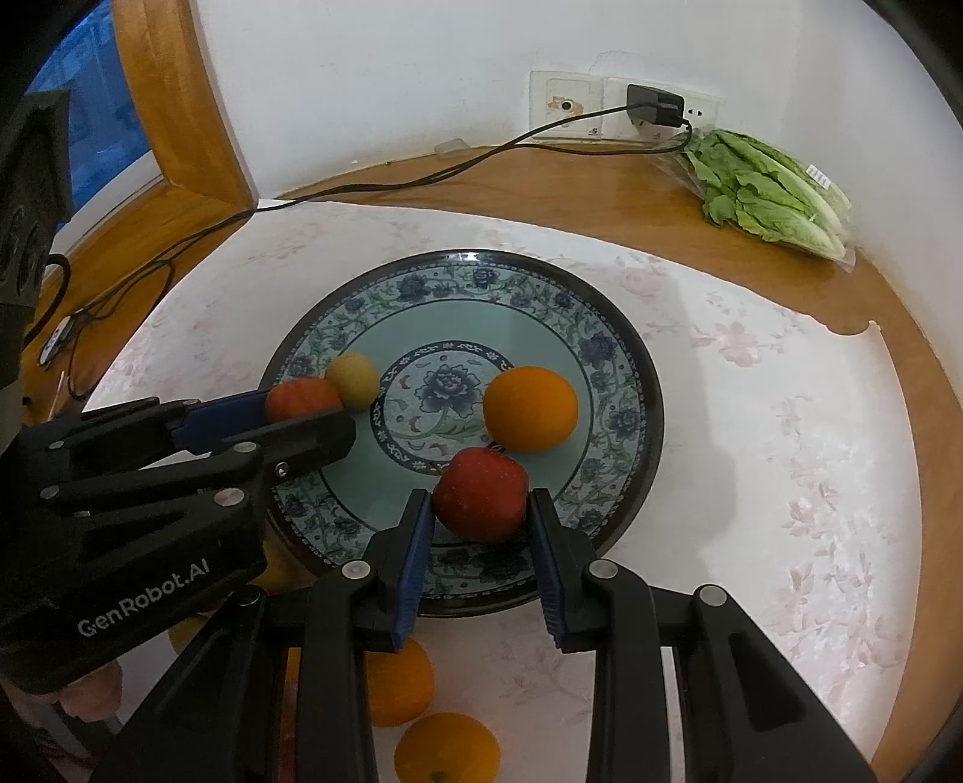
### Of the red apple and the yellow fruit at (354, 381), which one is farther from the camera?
the yellow fruit

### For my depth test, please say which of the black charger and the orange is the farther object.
the black charger

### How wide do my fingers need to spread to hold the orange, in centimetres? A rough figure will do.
3 cm

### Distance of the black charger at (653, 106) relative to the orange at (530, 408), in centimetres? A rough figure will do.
37 cm

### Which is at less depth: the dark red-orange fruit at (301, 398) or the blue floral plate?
the dark red-orange fruit

